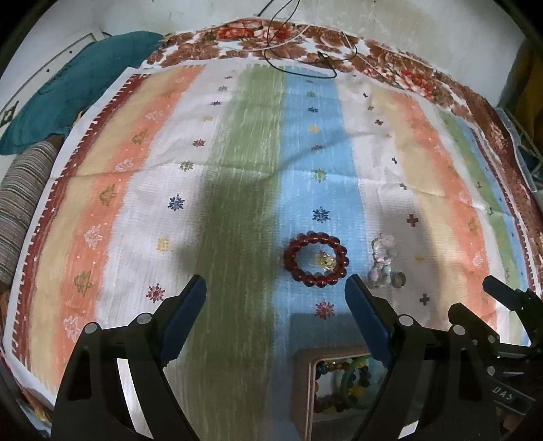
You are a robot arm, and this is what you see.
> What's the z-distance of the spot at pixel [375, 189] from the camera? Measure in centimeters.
Around 27.9 cm
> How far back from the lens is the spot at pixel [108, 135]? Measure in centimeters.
Around 30.5 cm
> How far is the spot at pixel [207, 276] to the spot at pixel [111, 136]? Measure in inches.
Around 14.4 in
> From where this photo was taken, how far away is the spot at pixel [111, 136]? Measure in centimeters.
Around 30.2 cm
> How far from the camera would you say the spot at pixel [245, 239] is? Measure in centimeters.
Around 23.5 cm
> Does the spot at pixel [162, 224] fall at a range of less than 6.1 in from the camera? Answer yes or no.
No
